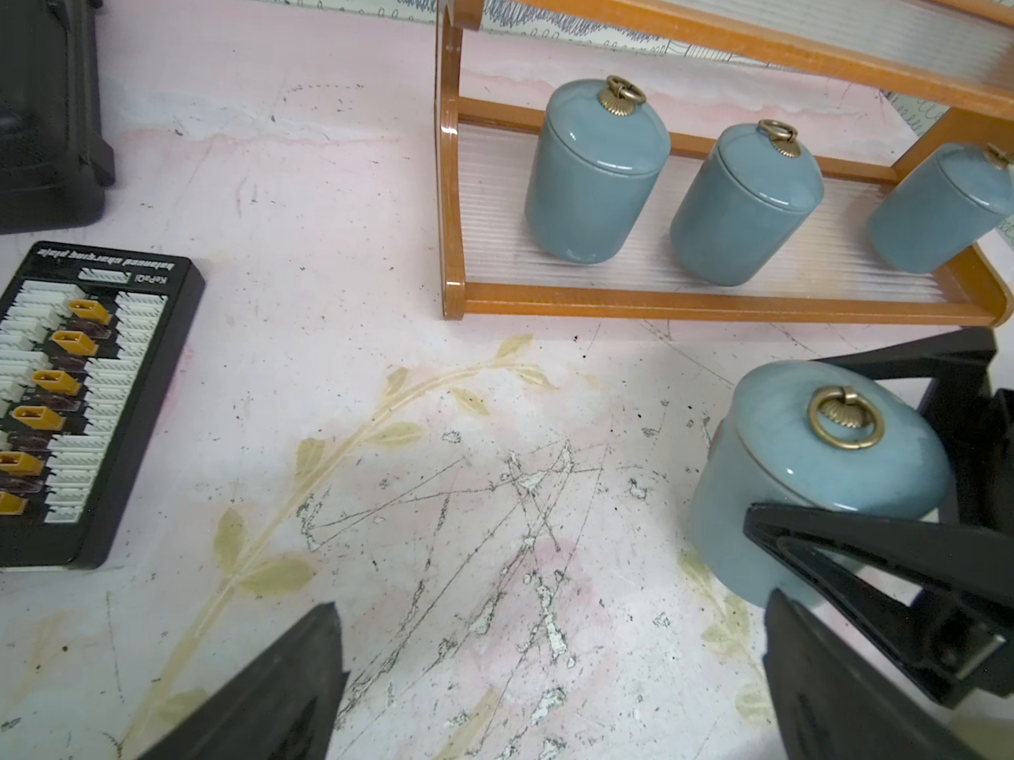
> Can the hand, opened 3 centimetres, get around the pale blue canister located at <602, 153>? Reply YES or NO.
NO
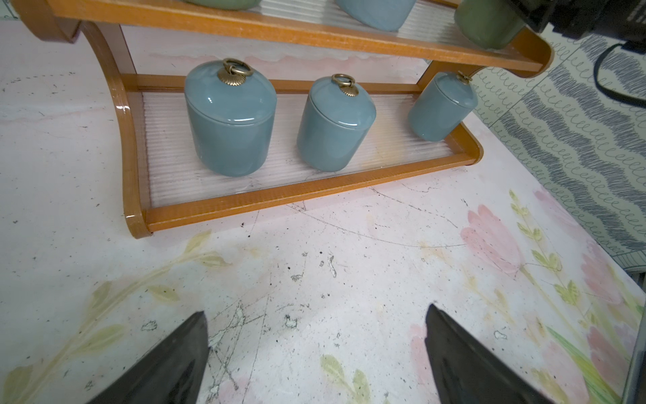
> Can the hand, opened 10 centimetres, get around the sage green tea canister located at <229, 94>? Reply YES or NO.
YES
